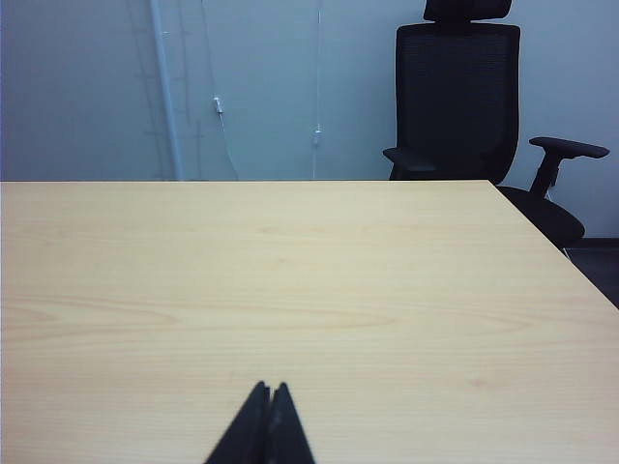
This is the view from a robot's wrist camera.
Question: Could you estimate how far pixel x=368, y=32 is from the camera (mm)? Answer in a sentence.
Answer: Pixel x=368, y=32 sits 1749 millimetres from the camera.

Question: For this image, is the camera closer to pixel x=140, y=163 or not, when compared with pixel x=3, y=339? (yes/no)
Answer: no

Question: Quick one: pixel x=505, y=351 nearer the lens than pixel x=605, y=227? (yes/no)
Answer: yes

Question: depth of pixel x=77, y=431
In mm, please. Answer in a sentence.
Answer: Relative to the camera, pixel x=77, y=431 sits at a depth of 288 millimetres.

